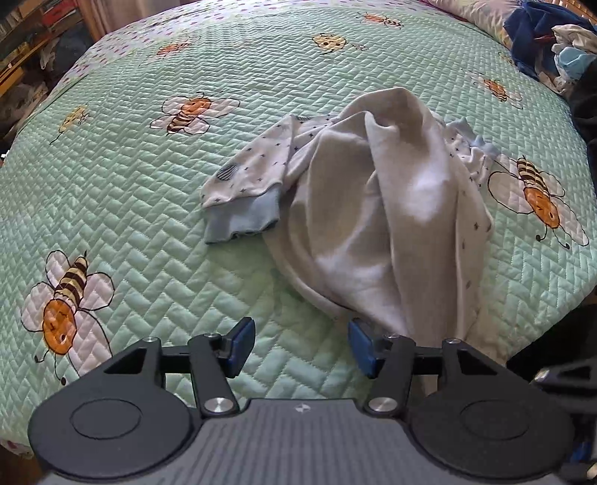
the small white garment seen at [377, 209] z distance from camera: 16.6 cm
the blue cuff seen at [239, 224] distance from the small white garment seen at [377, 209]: 12.1 cm
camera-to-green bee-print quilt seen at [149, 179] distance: 28.0 cm
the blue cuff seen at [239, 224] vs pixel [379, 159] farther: the blue cuff seen at [239, 224]
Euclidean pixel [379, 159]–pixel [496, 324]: 17.5 cm
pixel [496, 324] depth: 19.9 cm
